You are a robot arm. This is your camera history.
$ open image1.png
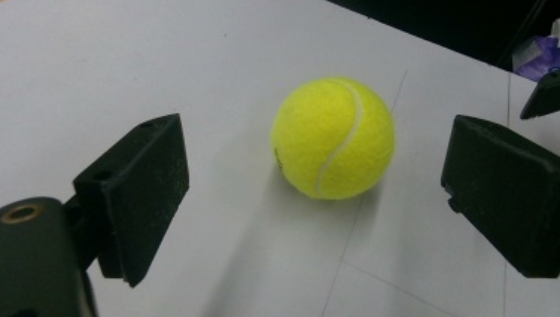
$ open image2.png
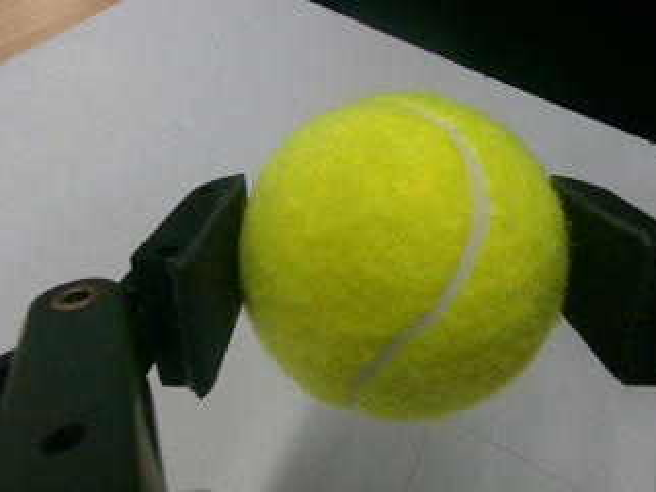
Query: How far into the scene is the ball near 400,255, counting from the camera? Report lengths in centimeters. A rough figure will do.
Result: 7cm
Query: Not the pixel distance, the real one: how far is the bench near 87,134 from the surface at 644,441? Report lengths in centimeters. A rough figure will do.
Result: 31cm
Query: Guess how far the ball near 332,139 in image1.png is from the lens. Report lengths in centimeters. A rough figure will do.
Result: 15cm
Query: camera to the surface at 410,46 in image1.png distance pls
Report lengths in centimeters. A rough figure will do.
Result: 31cm
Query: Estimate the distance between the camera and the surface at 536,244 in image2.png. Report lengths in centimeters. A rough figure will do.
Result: 8cm
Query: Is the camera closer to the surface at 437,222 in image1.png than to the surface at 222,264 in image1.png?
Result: nope
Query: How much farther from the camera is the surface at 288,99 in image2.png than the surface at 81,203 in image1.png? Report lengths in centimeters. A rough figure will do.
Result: 22cm
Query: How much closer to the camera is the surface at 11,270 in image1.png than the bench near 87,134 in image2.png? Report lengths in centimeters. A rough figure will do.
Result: 20cm
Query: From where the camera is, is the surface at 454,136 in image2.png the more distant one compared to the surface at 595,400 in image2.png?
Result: nope
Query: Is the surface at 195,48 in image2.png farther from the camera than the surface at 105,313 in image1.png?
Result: yep
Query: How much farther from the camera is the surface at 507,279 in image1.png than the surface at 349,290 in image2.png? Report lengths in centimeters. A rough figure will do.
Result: 10cm
